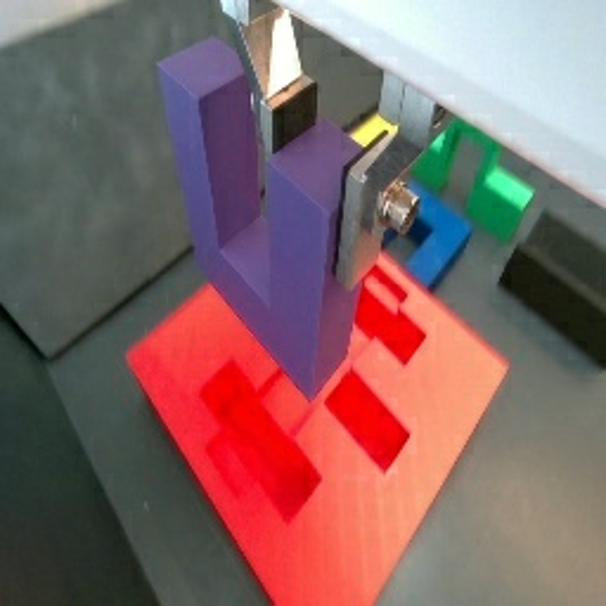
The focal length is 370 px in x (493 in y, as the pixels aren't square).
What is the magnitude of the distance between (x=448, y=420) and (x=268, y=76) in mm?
239

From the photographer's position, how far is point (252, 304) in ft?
0.685

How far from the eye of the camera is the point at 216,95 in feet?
0.539

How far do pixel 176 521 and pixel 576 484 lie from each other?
1.119ft

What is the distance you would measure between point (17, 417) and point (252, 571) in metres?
0.194

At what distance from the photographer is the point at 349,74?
55.9 centimetres

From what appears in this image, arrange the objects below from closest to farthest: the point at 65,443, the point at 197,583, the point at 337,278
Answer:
the point at 337,278 → the point at 197,583 → the point at 65,443

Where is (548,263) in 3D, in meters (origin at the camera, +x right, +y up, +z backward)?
(0.258, 0.032, -0.376)

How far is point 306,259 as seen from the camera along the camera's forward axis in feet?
0.480

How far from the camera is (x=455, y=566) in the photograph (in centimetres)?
28.7

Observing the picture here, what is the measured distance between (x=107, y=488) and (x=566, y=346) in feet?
1.502

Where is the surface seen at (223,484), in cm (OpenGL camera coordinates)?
(-5.1, -9.5, -26.3)

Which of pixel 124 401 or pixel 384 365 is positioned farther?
pixel 124 401

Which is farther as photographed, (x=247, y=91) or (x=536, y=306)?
(x=536, y=306)

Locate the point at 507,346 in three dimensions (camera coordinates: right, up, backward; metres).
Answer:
(0.222, -0.032, -0.385)

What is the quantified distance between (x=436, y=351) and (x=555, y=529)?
0.142 m

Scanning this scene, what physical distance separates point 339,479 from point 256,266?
13.5 centimetres

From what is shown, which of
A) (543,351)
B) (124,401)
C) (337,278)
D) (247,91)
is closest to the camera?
(337,278)

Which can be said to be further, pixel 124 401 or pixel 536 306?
pixel 536 306

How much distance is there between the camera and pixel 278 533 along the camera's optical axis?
248mm

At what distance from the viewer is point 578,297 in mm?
361

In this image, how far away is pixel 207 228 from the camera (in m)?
0.210

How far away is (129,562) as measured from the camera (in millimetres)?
274
